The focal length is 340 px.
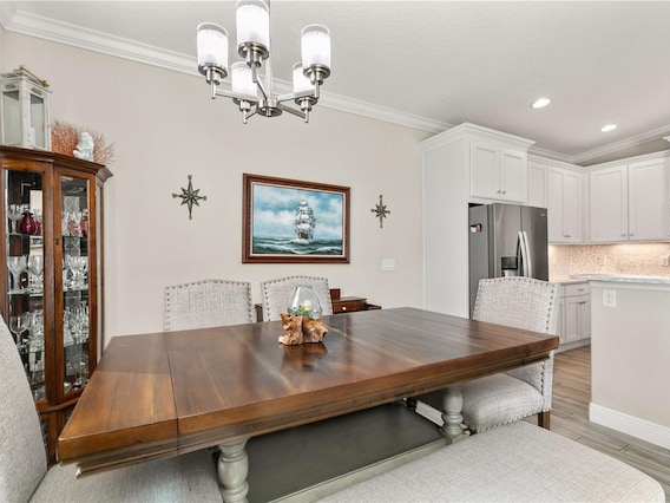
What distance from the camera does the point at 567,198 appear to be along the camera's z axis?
496cm

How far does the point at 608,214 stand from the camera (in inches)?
192

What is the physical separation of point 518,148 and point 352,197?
211 centimetres

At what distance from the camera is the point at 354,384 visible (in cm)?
100

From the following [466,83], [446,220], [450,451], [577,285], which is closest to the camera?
[450,451]

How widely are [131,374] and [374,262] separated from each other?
2919 mm

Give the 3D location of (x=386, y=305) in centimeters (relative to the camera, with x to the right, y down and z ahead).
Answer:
(58, 60, 384)

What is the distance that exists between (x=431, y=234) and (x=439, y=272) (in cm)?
46

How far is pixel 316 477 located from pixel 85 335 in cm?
186

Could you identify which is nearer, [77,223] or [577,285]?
[77,223]

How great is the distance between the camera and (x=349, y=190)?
12.0 feet

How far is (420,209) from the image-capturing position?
13.6ft

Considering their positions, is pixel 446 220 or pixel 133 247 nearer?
pixel 133 247

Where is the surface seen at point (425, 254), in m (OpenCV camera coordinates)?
(1.08, 0.04, 4.11)

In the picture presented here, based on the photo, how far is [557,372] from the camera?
146 inches

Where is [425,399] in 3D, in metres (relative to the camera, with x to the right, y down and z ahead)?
(0.48, 0.79, 1.82)

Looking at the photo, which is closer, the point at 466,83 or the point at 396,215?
the point at 466,83

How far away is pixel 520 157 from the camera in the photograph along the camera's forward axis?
406 centimetres

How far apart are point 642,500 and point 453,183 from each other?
321 centimetres

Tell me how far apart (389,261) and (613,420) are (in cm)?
228

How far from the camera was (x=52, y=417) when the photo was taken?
202cm

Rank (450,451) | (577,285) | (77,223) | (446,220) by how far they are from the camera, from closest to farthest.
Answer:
(450,451) < (77,223) < (446,220) < (577,285)

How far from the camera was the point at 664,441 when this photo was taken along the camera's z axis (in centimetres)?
222
